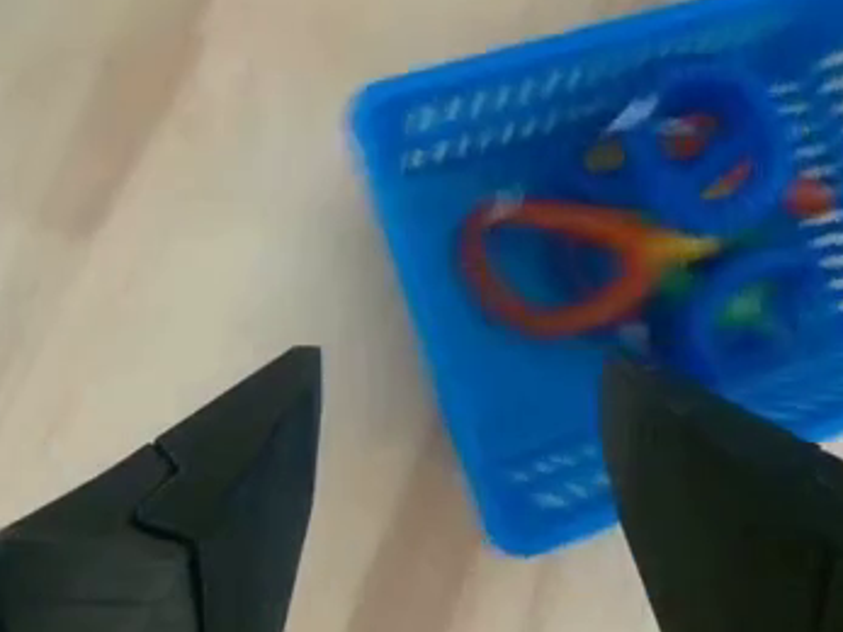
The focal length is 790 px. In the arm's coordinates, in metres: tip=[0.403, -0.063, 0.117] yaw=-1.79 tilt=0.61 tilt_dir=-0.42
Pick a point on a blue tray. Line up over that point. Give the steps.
Blue tray: pixel (465, 125)
Spot straight below the gripper: (379, 407)
Error right in the image ≈ 0.019 m
Error up in the image ≈ 0.075 m
Image right, in the arm's axes = (cos(yaw), sin(yaw)) = (cos(-1.79), sin(-1.79)) = (-0.217, -0.976)
Image up, in the arm's axes = (-sin(yaw), cos(yaw)) = (0.976, -0.217)
Move = error right × image right + error up × image up = 0.019 × (-0.217, -0.976) + 0.075 × (0.976, -0.217) = (0.069, -0.035) m
Target = tip + move = (0.403, -0.063) + (0.069, -0.035) = (0.472, -0.098) m
Length of the move = √(0.069² + (-0.035)²) = 0.077 m
Lined up to begin with (within 0.02 m)? 0.077 ≥ 0.02, so no
